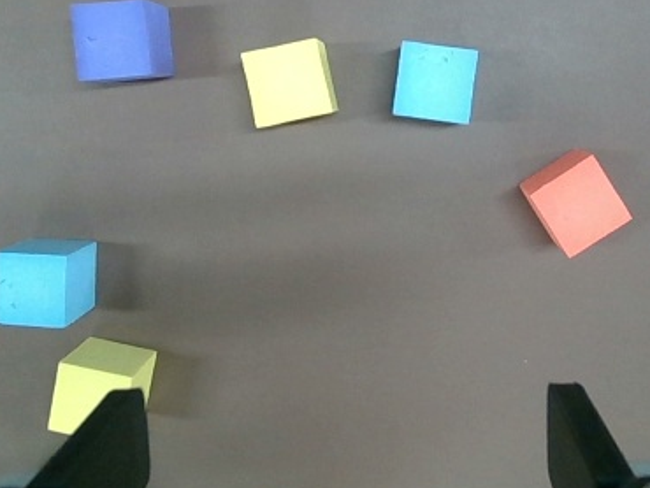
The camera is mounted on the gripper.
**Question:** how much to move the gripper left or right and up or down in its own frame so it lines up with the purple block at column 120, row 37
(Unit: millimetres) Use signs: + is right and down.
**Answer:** (-198, -104)

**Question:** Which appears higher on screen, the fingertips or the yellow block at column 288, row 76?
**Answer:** the yellow block at column 288, row 76

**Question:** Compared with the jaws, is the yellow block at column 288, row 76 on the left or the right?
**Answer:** left

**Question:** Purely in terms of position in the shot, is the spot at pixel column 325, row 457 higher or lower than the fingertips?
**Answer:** lower

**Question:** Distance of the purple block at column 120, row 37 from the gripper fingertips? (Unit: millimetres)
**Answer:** 443

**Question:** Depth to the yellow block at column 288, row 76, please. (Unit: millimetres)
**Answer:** 534

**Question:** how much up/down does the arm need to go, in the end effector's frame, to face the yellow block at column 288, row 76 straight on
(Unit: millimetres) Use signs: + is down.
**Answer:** -74

